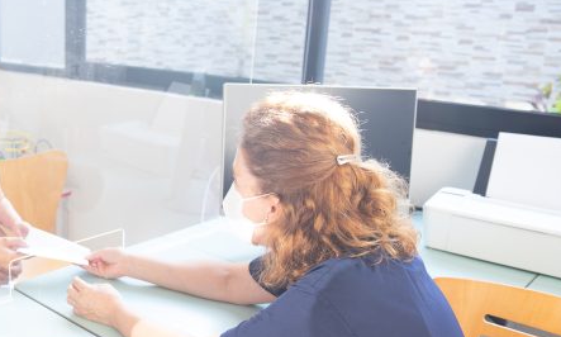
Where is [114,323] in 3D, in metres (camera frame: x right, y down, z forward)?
(-0.33, 0.31, 1.17)

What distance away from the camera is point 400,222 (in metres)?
1.19

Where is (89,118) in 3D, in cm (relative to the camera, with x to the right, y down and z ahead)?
(-49, -13, 151)

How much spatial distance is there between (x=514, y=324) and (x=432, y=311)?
416mm

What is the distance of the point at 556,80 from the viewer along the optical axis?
218 cm

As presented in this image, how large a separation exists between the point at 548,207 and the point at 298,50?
1103 mm

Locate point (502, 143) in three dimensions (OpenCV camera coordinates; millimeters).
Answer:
(629, -67, 1992)

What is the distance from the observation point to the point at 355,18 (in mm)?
2478

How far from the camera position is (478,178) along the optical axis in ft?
6.77

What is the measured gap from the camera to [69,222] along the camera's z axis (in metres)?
1.49

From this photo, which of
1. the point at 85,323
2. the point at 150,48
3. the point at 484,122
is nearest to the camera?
the point at 85,323

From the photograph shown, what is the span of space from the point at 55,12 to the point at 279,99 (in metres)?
0.53

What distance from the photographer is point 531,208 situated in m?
1.93

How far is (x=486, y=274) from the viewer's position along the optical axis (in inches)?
69.9

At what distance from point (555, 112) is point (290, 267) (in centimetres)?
134

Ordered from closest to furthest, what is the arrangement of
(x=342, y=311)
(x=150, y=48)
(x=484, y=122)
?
1. (x=342, y=311)
2. (x=150, y=48)
3. (x=484, y=122)

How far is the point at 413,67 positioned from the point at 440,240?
2.47 feet

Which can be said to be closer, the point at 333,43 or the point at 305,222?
the point at 305,222

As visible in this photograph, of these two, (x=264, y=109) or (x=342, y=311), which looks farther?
(x=264, y=109)

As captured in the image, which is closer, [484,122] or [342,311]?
[342,311]

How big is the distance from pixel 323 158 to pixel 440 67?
4.44ft

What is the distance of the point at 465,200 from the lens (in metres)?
1.95

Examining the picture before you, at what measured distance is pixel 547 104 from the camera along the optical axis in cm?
220
